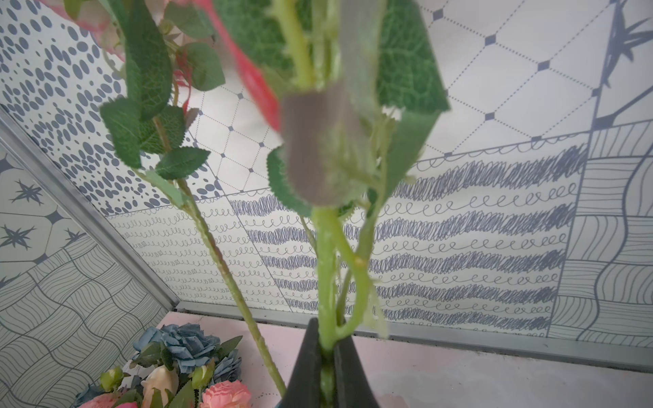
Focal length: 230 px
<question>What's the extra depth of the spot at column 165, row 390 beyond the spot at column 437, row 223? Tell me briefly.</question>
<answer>Estimated 52 millimeters.</answer>
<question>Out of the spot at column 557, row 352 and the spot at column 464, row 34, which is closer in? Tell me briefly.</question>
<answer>That's the spot at column 464, row 34.</answer>
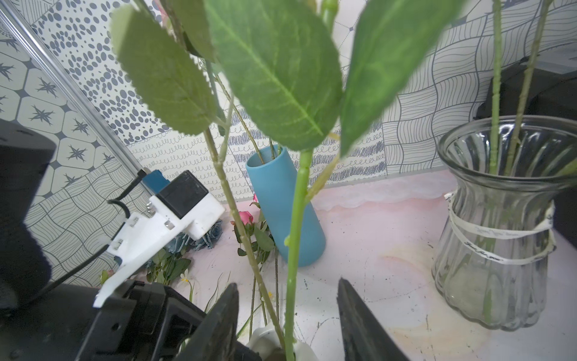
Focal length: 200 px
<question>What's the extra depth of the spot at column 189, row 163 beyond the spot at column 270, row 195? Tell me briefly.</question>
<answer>Estimated 357 millimeters.</answer>
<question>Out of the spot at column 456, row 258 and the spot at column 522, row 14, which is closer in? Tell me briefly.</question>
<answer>That's the spot at column 456, row 258.</answer>
